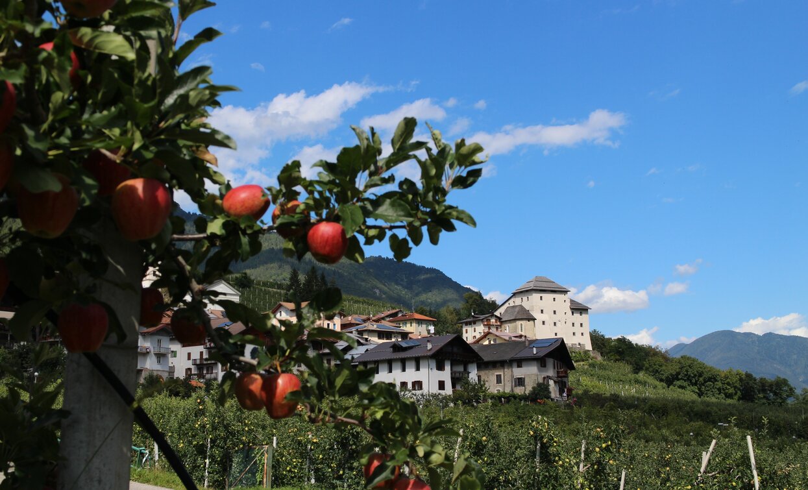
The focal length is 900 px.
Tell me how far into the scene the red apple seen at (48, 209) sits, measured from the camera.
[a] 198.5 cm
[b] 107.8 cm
[b] 107.8 cm
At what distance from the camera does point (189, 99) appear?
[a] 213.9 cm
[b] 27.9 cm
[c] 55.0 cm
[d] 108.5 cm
[d] 108.5 cm
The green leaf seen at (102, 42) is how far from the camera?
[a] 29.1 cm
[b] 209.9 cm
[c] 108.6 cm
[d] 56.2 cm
[c] 108.6 cm
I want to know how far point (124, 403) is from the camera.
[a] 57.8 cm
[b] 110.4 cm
[b] 110.4 cm
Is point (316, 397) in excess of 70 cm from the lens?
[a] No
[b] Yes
[b] Yes
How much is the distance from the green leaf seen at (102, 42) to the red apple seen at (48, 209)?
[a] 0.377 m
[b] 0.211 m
[b] 0.211 m
